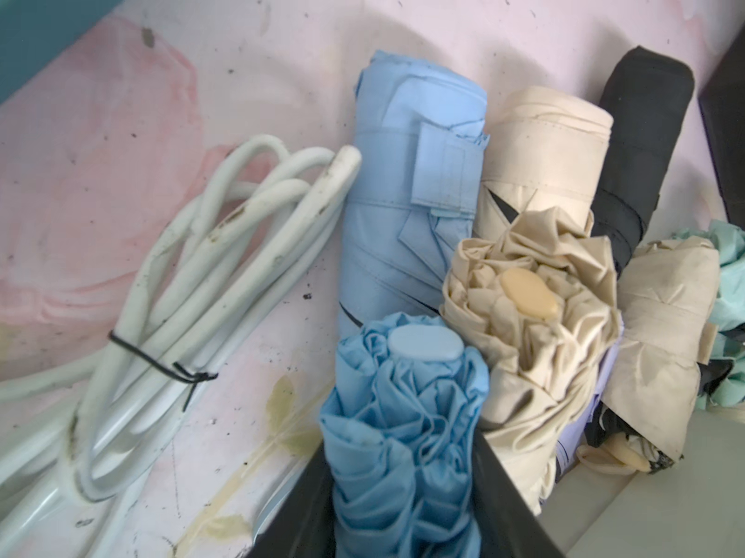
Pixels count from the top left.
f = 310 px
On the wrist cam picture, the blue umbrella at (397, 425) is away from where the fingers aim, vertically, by 1.0 inches up.
